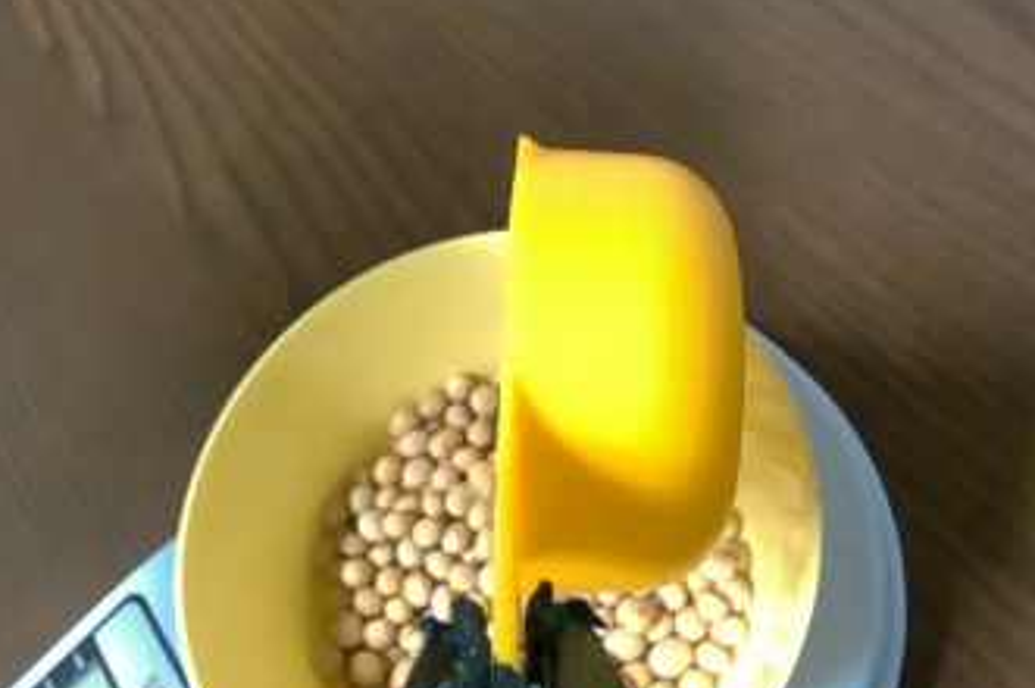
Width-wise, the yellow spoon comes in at 0.026 m.
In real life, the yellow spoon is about 0.049 m long.
